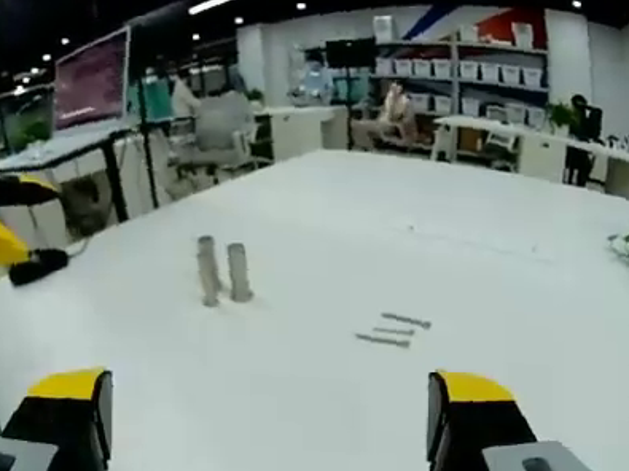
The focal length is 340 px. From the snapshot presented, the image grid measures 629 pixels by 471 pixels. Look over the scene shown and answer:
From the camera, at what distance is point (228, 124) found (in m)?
2.832

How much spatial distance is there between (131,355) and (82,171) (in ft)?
6.055

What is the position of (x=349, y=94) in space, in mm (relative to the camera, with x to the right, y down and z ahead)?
(466, -1686, 3824)

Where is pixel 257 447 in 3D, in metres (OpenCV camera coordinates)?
(-0.034, 0.149, 0.200)

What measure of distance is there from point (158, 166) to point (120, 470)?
7.225ft

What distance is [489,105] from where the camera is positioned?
438.6 centimetres

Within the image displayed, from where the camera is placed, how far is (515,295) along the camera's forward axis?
1.199 feet

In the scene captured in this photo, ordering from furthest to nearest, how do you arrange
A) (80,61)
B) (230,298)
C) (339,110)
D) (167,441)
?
(339,110), (80,61), (230,298), (167,441)

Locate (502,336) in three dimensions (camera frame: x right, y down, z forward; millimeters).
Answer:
(198, 103, 300)

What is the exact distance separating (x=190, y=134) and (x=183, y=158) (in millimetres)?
310

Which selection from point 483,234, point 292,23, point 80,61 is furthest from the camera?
point 292,23

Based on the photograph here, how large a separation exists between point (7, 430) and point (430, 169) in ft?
3.394

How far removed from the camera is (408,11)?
4.719m

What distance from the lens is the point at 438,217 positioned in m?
0.601

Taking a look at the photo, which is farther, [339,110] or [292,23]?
[292,23]

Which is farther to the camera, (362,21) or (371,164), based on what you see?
(362,21)

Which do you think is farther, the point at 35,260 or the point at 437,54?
the point at 437,54

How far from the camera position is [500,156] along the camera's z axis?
156.73 inches

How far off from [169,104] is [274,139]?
201.7cm

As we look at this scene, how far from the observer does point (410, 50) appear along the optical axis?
4.795 metres

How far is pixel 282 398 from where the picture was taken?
244 mm

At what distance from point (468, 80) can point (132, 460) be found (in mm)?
5544

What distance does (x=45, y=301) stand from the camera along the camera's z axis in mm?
332
